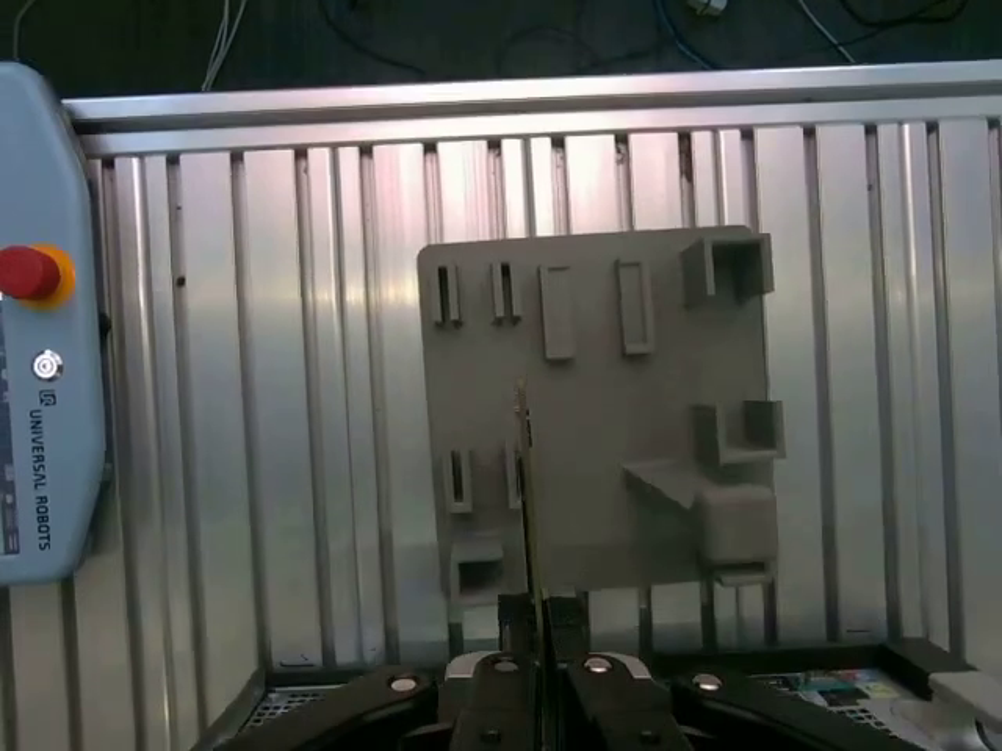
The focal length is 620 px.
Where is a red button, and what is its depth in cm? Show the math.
Position in the image: (27, 273)
Edge pixels: (30, 247), (30, 299)
Size in pixels = 299 - 247 = 52 px
Physical size ≈ 2.7 cm
Distance from the camera = focal length × physical size / size in pixels = 620 × 2.7 / 52 = 32.2 cm
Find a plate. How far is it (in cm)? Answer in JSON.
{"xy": [658, 360], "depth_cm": 37.7}
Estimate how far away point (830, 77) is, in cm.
38.5
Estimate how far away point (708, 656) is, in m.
0.37
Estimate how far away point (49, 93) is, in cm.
35.2
